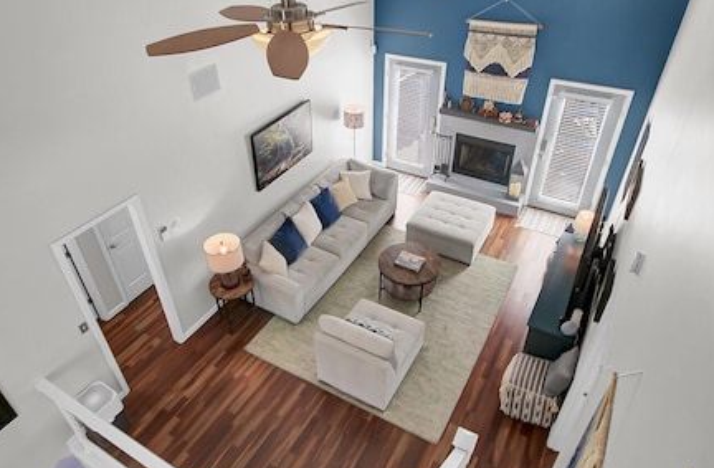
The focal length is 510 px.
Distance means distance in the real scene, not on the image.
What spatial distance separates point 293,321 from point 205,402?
1317 millimetres

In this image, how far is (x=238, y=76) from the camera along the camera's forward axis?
17.7ft

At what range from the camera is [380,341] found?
4942 millimetres

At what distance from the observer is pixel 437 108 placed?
798 centimetres

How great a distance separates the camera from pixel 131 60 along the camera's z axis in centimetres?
417

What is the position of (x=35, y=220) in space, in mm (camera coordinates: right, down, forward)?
(-2381, -100, 3784)

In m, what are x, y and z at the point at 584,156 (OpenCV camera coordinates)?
(3.20, -1.10, 7.25)

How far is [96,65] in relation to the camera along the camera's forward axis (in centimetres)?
391

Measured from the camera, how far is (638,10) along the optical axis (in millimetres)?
6037

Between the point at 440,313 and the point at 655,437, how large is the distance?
470 centimetres

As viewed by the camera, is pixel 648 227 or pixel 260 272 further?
pixel 260 272

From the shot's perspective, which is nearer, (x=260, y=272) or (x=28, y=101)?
(x=28, y=101)

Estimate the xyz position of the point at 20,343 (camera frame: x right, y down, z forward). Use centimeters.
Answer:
(-258, 83, 393)

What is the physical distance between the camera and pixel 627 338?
2.60 metres

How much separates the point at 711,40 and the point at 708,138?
1.30m

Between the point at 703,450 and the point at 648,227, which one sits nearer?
the point at 703,450

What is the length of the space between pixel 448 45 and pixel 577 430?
5527 millimetres

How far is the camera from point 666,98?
15.4 ft

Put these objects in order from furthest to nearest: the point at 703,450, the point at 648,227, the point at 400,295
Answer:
the point at 400,295 → the point at 648,227 → the point at 703,450

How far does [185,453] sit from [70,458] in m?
1.04

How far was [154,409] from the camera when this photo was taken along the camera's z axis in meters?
5.15

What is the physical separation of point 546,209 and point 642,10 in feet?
9.83

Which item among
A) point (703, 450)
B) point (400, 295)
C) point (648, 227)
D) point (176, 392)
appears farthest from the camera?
point (400, 295)
